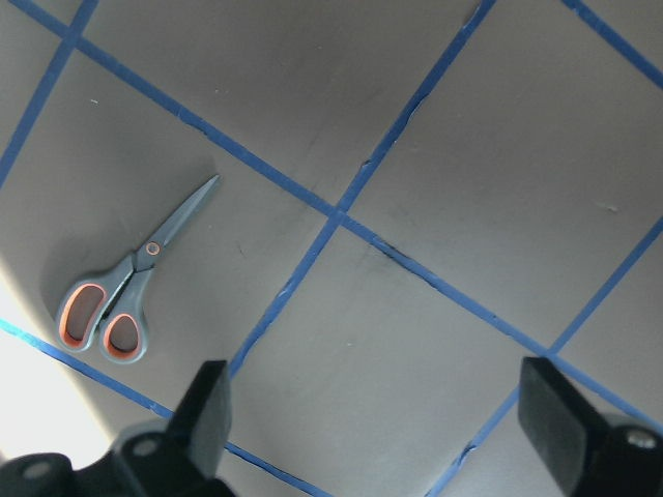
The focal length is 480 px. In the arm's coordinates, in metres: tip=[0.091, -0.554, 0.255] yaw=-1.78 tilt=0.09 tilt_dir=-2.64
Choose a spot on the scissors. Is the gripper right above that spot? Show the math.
Scissors: pixel (105, 300)
Going straight down, the gripper lands at: (342, 213)
Offset right in the image ≈ -0.198 m
Offset up in the image ≈ -0.065 m
Image right, in the arm's axes = (cos(yaw), sin(yaw)) = (cos(-1.78), sin(-1.78)) = (-0.208, -0.978)
Image up, in the arm's axes = (-sin(yaw), cos(yaw)) = (0.978, -0.208)
Move = offset right × image right + offset up × image up = -0.198 × (-0.208, -0.978) + (-0.065) × (0.978, -0.208) = (-0.022, 0.207) m
New position = tip + move = (0.091, -0.554) + (-0.022, 0.207) = (0.069, -0.347) m
Distance to move = √((-0.022)² + 0.207²) = 0.208 m
Lined up (within 0.02 m)? 0.208 ≥ 0.02, so no
